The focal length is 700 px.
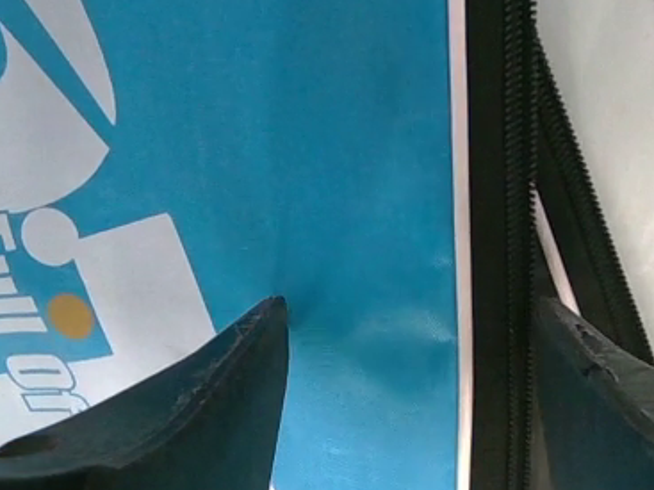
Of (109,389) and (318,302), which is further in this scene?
(109,389)

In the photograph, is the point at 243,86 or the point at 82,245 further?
the point at 82,245

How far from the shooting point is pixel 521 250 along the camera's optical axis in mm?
143

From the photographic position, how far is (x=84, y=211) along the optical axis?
0.164 metres

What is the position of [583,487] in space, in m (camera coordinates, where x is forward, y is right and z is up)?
(0.102, 0.039, -0.037)

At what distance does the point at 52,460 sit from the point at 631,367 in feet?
0.254

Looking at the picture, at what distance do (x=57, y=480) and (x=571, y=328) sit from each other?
0.293 ft

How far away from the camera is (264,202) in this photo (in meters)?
0.151

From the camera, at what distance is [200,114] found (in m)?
0.148

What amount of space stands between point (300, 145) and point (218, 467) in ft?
0.224

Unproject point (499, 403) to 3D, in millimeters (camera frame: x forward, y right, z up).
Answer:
(157, 40, -36)

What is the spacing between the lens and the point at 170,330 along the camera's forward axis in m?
0.168

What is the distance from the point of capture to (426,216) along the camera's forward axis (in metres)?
0.141

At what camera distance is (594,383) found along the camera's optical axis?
96 millimetres

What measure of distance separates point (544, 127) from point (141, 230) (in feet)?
0.305

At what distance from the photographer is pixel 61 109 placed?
15.7 cm

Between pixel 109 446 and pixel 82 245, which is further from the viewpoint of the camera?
pixel 82 245

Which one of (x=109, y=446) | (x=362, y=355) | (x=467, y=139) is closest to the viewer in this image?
(x=109, y=446)

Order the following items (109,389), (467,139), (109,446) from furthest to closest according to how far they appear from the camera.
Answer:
(109,389)
(467,139)
(109,446)

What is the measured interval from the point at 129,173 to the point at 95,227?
0.016 metres

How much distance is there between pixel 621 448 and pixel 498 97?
73 millimetres

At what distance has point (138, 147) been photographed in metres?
0.155

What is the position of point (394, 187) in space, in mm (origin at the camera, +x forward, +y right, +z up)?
(141, 14, 12)
